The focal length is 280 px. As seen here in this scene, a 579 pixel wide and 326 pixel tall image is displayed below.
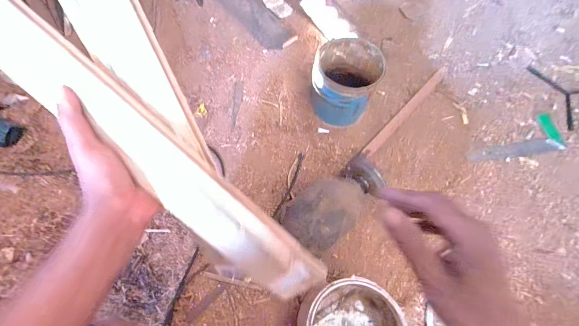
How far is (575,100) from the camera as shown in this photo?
38.23 inches

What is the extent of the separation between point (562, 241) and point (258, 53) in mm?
1087

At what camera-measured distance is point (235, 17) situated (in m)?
1.09

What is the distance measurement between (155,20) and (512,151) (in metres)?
1.32

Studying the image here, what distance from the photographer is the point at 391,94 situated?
94.4 cm

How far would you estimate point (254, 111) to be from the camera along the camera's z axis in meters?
0.89

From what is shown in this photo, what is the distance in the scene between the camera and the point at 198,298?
2.197 feet

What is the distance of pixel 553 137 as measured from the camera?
0.90m

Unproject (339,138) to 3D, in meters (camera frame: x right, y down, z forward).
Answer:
(0.153, -0.074, 0.862)

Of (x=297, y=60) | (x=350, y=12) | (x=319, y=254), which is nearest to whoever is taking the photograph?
(x=319, y=254)

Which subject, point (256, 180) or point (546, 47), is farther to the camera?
point (546, 47)

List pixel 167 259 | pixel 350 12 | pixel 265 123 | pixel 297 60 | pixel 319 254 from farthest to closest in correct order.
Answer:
pixel 350 12, pixel 297 60, pixel 265 123, pixel 167 259, pixel 319 254

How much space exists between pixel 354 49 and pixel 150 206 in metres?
0.72

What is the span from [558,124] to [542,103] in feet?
0.28

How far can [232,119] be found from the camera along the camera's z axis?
884mm

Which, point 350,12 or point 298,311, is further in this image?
point 350,12

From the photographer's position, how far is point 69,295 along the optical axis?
0.24m

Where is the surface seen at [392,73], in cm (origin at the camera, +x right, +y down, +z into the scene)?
(36.8, -31.9, 99.2)

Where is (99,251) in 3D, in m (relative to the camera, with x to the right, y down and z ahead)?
(-0.169, 0.079, 0.249)

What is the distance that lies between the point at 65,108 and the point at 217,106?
0.67 m

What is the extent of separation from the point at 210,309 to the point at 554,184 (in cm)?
103.5

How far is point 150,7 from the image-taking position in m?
1.08
